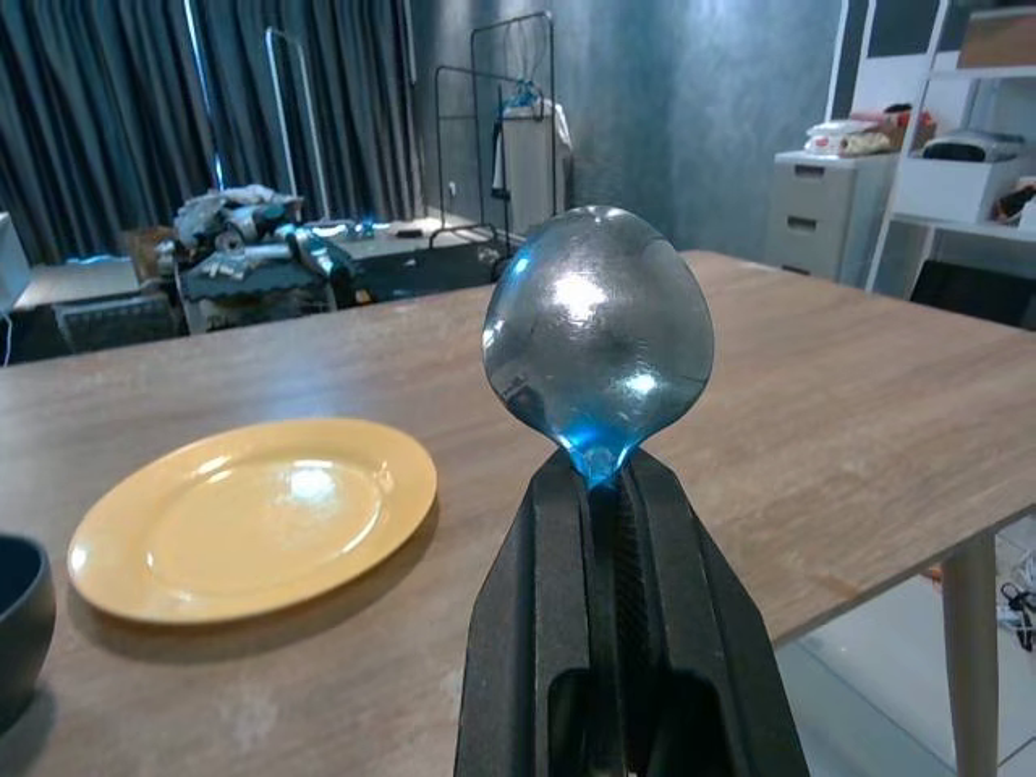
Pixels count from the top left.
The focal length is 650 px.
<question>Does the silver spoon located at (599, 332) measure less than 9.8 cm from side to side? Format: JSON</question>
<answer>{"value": true}</answer>
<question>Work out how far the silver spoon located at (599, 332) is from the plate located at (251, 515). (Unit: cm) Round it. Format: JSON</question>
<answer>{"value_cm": 36}</answer>
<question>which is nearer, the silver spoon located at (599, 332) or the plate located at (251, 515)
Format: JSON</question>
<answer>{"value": "silver spoon"}</answer>
